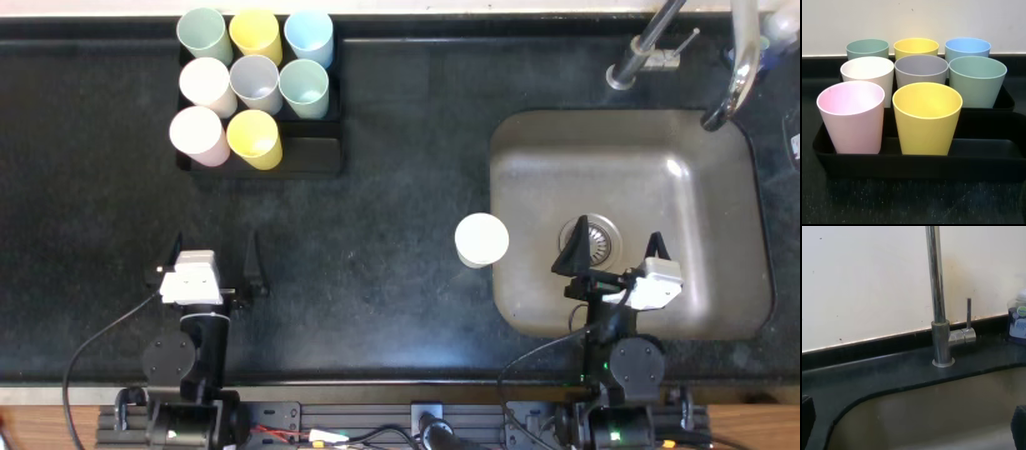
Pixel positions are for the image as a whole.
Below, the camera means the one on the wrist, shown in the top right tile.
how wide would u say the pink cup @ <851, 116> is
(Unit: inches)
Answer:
~2.6 inches
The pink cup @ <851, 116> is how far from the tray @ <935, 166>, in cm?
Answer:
~10.4 centimetres
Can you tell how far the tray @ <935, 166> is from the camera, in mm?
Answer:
~262 millimetres
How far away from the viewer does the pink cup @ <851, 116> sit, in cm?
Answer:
~24.2 centimetres
